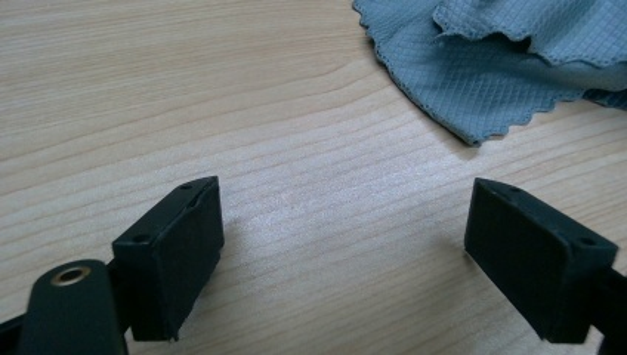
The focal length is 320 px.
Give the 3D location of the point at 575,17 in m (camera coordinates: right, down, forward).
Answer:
(0.101, -0.062, 0.123)

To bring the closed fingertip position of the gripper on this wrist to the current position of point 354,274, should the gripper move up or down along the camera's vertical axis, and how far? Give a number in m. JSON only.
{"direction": "down", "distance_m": 0.022}

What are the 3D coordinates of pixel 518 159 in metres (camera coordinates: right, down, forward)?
(0.077, -0.007, 0.121)

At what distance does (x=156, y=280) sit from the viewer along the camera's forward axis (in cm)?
6.1

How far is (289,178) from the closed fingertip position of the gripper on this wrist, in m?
0.02

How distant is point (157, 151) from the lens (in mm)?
117

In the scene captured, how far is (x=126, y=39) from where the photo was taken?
0.479 feet

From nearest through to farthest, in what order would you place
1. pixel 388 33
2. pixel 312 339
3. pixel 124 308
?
pixel 124 308
pixel 312 339
pixel 388 33

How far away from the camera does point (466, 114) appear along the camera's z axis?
4.98 inches

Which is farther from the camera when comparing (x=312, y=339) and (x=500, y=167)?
(x=500, y=167)

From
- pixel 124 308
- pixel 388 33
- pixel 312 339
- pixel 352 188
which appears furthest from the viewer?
pixel 388 33

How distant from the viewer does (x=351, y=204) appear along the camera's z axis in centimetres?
11.0

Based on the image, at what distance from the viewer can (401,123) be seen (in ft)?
0.42

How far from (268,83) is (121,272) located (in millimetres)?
96

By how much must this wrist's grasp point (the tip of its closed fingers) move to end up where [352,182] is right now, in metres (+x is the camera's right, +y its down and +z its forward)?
(0.004, -0.006, 0.000)

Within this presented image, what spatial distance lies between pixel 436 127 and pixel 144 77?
0.402ft

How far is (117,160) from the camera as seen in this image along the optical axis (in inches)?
4.53

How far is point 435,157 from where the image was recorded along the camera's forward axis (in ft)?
0.39

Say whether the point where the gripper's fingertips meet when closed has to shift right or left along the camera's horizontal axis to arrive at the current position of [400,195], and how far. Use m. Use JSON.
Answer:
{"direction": "right", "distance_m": 0.020}

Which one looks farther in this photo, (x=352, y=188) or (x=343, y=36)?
(x=343, y=36)

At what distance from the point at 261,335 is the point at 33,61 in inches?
5.90

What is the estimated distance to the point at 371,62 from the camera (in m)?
0.14

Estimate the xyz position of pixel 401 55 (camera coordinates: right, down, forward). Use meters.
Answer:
(0.038, -0.053, 0.140)

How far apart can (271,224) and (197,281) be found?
35mm

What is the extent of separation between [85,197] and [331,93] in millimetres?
98

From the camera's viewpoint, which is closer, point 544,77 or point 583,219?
point 583,219
